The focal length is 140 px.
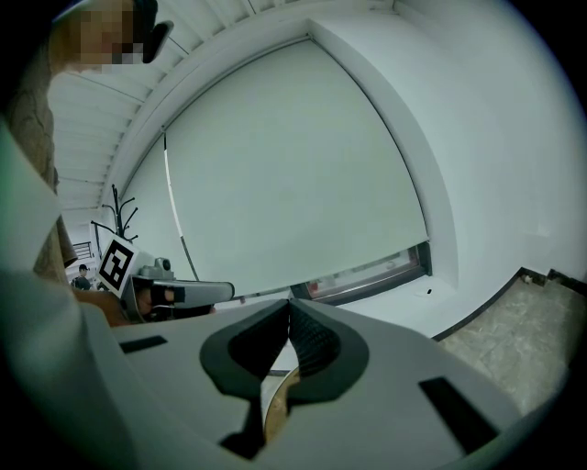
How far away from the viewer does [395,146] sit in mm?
610

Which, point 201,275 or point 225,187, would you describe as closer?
point 225,187

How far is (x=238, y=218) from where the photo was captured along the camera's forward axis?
33.65 inches

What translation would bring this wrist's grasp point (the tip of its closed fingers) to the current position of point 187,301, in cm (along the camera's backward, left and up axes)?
(-3.3, 12.5, -3.2)

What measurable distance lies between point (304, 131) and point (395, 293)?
114.1 centimetres

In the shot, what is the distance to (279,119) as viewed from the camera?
2.400ft

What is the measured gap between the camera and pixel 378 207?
2.209 ft

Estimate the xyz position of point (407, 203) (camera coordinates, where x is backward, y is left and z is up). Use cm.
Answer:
(-63.3, -63.5, 16.8)

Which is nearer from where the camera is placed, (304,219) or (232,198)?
(304,219)

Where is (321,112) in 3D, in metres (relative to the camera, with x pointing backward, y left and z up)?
(-0.675, -0.172, 0.733)

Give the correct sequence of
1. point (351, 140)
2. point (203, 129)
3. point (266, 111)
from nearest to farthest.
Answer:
point (351, 140)
point (266, 111)
point (203, 129)

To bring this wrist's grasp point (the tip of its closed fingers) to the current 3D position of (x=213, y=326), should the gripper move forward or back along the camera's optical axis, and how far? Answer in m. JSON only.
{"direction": "back", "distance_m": 0.053}

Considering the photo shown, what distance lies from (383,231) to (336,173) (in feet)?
1.341

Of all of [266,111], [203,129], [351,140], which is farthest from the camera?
[203,129]

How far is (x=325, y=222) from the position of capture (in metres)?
0.743

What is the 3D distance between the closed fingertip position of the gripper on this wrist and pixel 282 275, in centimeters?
75.4

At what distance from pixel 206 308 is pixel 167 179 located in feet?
4.865

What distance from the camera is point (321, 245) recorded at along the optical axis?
29.95 inches

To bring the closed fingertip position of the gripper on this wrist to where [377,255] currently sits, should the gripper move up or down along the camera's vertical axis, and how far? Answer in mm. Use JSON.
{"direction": "down", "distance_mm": 69}

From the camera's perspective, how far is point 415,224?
0.634 metres

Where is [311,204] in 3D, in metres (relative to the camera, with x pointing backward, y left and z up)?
(-0.750, -0.101, 0.162)

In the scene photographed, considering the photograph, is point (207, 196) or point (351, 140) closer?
point (351, 140)

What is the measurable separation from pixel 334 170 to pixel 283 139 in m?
0.356

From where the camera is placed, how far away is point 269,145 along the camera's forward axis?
0.764 meters

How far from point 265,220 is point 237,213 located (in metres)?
0.207

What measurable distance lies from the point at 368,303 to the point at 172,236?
164.6cm

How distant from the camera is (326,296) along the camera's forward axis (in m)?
0.953
